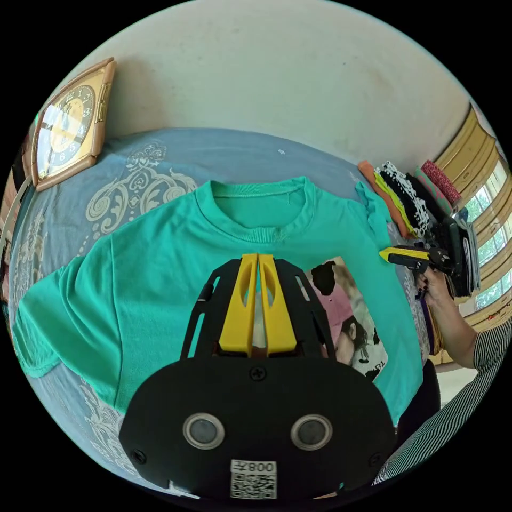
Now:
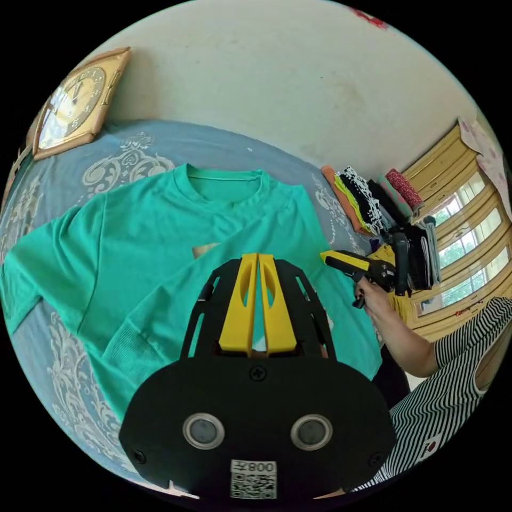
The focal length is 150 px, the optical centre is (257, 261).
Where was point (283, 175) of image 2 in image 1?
[324, 180]
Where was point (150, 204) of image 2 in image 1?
[170, 243]
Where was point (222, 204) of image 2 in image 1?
[265, 232]
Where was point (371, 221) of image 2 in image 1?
[418, 225]
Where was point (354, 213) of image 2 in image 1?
[400, 217]
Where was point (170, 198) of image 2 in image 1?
[196, 231]
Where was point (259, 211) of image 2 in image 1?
[309, 235]
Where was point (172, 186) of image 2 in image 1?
[196, 214]
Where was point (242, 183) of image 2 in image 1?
[283, 198]
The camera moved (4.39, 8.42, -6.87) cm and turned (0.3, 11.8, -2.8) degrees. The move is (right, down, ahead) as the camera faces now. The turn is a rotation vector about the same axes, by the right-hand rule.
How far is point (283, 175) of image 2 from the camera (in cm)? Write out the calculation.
Same point in image 1: (324, 180)
Lens distortion: too large to triangulate
Depth by eye ≈ 56.8 cm
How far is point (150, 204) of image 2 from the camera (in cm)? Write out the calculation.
Same point in image 1: (170, 243)
Lens distortion: too large to triangulate
Depth by eye ≈ 25.8 cm
